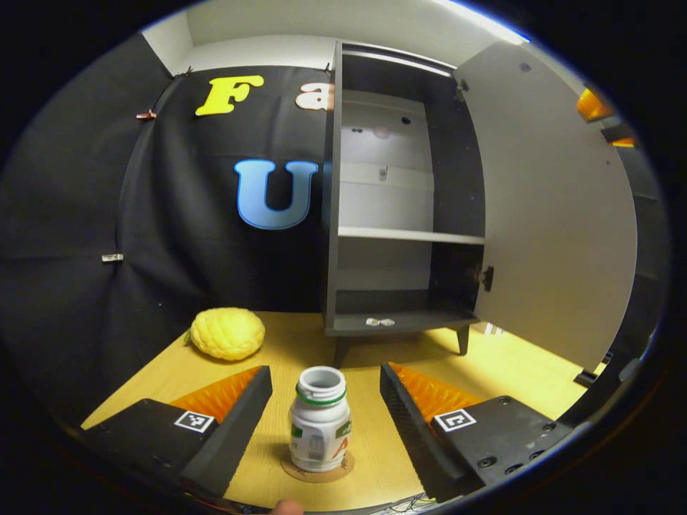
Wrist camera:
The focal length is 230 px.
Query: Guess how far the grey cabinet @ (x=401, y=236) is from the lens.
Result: 423 mm.
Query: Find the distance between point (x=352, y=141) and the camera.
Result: 646 mm.
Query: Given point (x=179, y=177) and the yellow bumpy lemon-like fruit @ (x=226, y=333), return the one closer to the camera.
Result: The yellow bumpy lemon-like fruit @ (x=226, y=333).
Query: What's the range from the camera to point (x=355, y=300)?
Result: 611 mm.
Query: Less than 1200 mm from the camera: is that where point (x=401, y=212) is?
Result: Yes.
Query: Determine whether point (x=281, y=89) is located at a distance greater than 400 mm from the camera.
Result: Yes.
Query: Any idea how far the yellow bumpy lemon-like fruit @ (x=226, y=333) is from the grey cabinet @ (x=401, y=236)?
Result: 442 mm.
